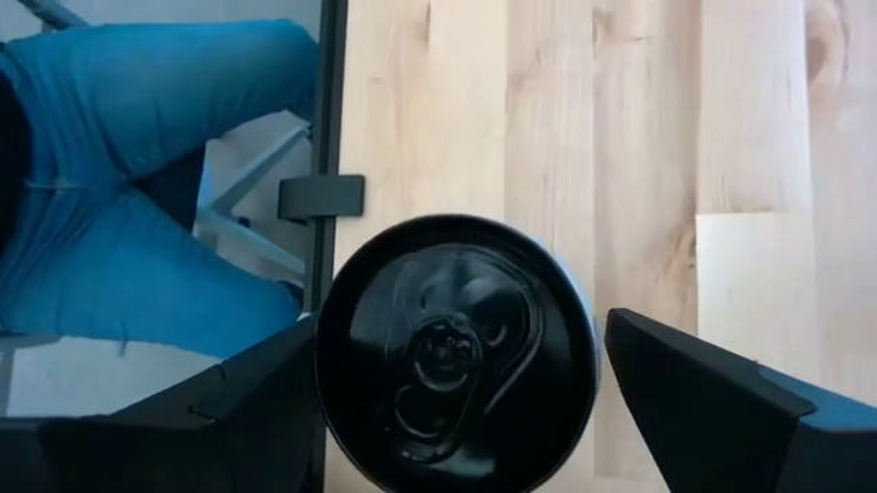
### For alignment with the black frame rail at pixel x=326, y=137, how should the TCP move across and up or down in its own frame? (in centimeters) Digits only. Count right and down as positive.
-8.0, -2.3

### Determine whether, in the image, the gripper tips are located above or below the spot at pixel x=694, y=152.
below

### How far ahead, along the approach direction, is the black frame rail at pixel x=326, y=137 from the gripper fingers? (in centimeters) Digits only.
19.4

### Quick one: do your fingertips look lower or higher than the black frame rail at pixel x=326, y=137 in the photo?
lower

